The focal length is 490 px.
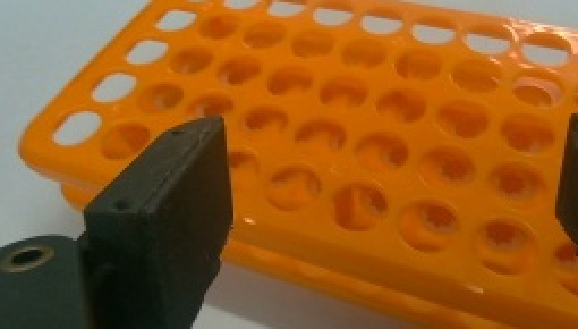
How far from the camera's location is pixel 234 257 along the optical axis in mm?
180

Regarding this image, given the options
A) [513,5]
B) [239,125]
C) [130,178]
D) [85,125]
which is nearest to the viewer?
[130,178]

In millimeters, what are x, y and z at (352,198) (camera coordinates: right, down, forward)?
(20, 11, 156)

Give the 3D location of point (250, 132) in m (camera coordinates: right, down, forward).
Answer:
(-0.013, -0.011, 0.180)

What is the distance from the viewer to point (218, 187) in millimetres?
98

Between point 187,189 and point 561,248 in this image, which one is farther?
point 561,248

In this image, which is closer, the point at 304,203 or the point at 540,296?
the point at 540,296

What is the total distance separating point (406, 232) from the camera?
143mm

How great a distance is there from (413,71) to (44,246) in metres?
0.149

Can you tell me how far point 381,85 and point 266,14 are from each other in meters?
0.068

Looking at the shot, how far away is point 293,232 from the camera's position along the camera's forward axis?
0.493 ft

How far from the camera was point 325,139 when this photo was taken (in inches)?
6.80

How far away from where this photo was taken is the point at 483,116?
0.165 meters

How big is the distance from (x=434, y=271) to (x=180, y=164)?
0.080 metres

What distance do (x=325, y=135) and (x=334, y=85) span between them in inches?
0.93

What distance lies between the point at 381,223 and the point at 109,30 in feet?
0.777

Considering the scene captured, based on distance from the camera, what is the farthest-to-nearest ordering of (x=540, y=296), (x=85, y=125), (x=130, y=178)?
(x=85, y=125), (x=540, y=296), (x=130, y=178)

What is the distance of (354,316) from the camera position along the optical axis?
18.1 centimetres

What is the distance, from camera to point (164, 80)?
20.2 cm

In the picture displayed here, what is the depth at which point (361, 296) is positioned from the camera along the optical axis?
163mm

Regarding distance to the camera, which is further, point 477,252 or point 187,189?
point 477,252

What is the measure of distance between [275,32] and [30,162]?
10.5 centimetres

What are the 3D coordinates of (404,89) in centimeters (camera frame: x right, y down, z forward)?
(4.3, -2.8, 17.7)
